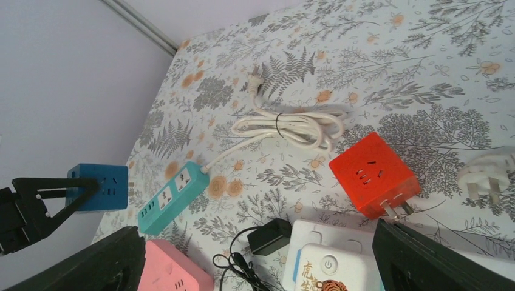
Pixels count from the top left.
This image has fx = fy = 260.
**Which way do you tap the black plug seen at (x=269, y=237), left or right in this view, to open the gap between it and the white plug seen at (x=483, y=180)?**
left

**If someone said the camera shows the white plug seen at (x=483, y=180) on the gripper's left, would you disagree or agree?**
disagree

**An instruction says 'move ___ from the dark blue cube adapter seen at (x=108, y=199) to reach the teal power strip seen at (x=186, y=185)' in the camera's view. Which word would make it wrong, left or right?**
left

**Which of the two gets the larger horizontal pixel coordinate, the dark blue cube adapter seen at (x=108, y=199) or the black plug seen at (x=269, y=237)?**
the black plug

